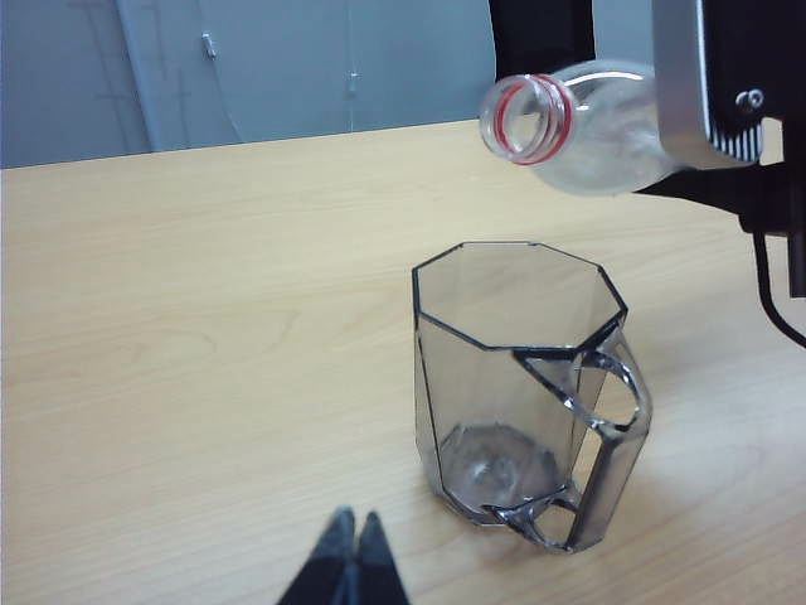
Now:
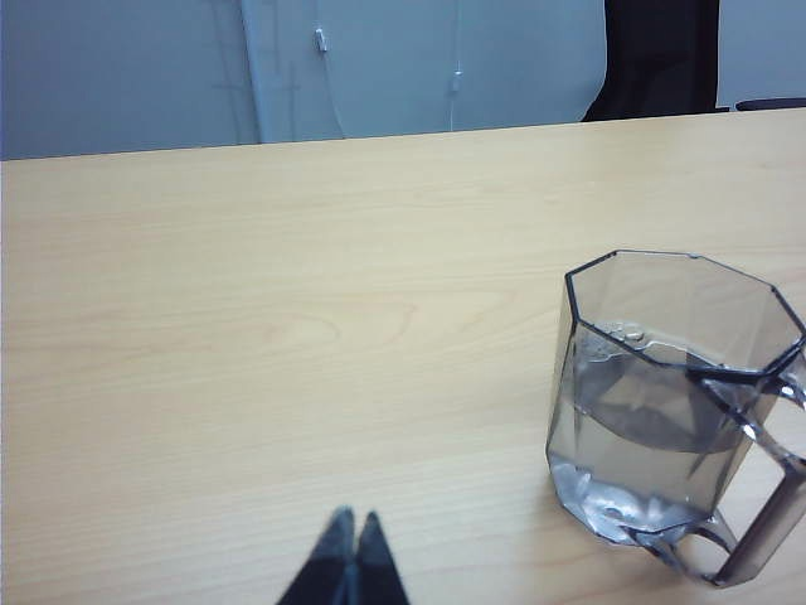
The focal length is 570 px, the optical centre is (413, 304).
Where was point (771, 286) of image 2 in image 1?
[597, 266]
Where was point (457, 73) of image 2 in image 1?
[353, 75]
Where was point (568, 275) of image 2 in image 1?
[415, 270]
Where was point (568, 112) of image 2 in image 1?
[460, 111]
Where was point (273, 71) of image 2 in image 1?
[160, 78]
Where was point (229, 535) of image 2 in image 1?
[92, 567]
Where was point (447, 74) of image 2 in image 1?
[343, 76]
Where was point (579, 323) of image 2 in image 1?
[421, 316]
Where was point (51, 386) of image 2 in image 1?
out of view
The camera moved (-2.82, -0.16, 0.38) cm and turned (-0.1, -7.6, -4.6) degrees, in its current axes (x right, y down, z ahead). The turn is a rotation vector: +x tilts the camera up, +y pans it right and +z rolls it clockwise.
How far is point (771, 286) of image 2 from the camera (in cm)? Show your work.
Match in image 1: (597, 266)
Lens distortion: small
Corrected for the turn = (597, 266) rotated by (0.1, 7.6, 4.6) degrees = (687, 282)
Parallax in x = 687 - 771 = -84 px
Pixels from centre = 687 - 413 = 274 px
Depth = (focal length · move right - pixels from centre · move ahead) / parallax = (570 · (-2.82) - 274 · 0.38) / (-84) = (-1607.4 - 104.12) / (-84) = -1711.52 / (-84) = 20.4 cm
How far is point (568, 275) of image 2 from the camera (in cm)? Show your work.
Match in image 1: (415, 270)
Lens distortion: small
Corrected for the turn = (415, 270) rotated by (0.1, 7.6, 4.6) degrees = (494, 272)
Parallax in x = 494 - 568 = -74 px
Pixels from centre = 494 - 413 = 81 px
Depth = (focal length · move right - pixels from centre · move ahead) / parallax = (570 · (-2.82) - 81 · 0.38) / (-74) = (-1607.4 - 30.78) / (-74) = -1638.18 / (-74) = 22.1 cm
